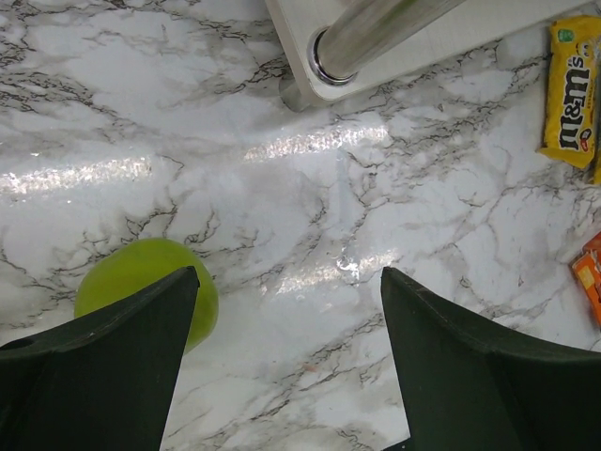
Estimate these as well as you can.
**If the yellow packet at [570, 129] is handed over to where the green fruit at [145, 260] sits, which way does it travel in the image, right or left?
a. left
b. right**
a. left

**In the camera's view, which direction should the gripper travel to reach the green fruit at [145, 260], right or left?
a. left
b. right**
a. left

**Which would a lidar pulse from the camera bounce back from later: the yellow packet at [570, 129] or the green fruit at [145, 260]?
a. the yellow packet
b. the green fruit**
a. the yellow packet

